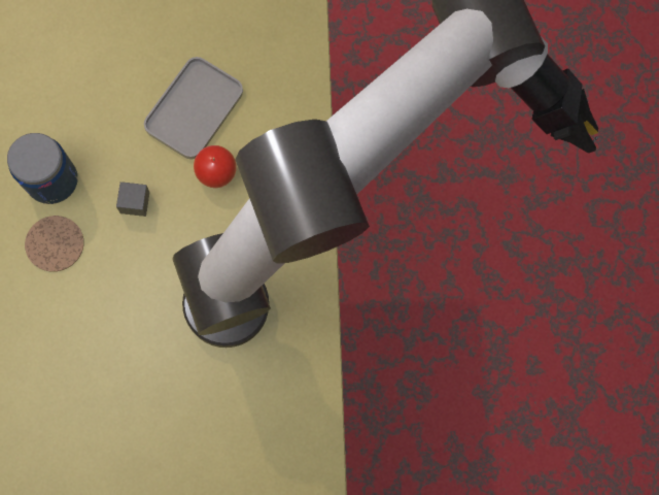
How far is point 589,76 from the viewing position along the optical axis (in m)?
2.438

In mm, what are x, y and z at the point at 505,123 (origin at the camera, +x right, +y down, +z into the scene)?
(513, -363, 2381)

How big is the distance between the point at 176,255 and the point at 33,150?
11.91 inches

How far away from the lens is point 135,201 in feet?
4.095

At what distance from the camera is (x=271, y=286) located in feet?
4.194

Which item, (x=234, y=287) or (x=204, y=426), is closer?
(x=234, y=287)

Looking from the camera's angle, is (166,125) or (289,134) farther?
(166,125)

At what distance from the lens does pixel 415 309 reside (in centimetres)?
223.3

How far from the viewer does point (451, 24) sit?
912 mm

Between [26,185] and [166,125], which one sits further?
[166,125]

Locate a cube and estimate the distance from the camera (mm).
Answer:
(133, 199), 1249 mm

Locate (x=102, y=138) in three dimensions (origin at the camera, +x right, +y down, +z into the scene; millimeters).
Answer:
(-365, -174, 1308)

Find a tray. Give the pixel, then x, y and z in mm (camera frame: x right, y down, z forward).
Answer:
(194,107), at (-221, -228, 1330)

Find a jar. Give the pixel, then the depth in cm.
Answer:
[42,168], 117.7 cm

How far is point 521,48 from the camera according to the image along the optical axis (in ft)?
3.041

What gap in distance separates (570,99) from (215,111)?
57.9 centimetres

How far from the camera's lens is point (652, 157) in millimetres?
2397

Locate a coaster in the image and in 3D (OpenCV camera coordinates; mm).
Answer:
[54, 243], at (-426, -6, 1260)

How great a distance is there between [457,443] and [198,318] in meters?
1.302

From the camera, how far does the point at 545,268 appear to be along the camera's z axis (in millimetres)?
2292

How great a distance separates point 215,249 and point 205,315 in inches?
4.40
